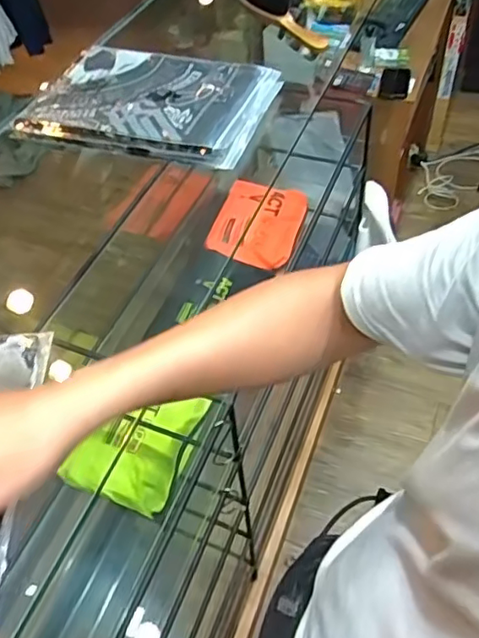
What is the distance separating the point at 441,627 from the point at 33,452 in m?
0.253

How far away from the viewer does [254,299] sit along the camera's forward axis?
0.476 meters

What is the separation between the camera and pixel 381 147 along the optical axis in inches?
64.97

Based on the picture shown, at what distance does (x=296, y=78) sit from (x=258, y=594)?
52.48 inches

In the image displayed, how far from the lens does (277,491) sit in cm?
158.3

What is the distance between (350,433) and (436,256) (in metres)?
1.431

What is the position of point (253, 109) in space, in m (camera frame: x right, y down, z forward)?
(0.017, -0.267, 0.733)

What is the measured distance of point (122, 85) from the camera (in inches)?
31.31

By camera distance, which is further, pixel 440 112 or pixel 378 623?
pixel 440 112

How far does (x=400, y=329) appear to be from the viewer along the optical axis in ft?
1.370

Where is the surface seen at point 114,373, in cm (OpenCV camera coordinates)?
(-9.0, 3.8, 42.3)

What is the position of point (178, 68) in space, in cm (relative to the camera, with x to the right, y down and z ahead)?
(-8.5, -35.1, 80.0)

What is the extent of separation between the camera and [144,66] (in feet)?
2.659

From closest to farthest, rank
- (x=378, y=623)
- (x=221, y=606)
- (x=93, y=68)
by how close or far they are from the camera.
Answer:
(x=378, y=623) < (x=93, y=68) < (x=221, y=606)

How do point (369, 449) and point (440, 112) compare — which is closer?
point (369, 449)

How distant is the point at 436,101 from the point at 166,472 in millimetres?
1823

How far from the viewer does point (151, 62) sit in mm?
813

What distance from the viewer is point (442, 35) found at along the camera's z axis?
1.898 m

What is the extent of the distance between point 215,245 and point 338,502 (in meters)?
0.778

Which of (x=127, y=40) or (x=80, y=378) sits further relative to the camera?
(x=127, y=40)

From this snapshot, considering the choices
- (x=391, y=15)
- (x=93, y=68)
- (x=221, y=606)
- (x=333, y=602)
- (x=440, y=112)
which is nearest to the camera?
(x=333, y=602)

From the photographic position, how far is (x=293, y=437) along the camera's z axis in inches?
62.35

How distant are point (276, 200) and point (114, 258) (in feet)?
3.104
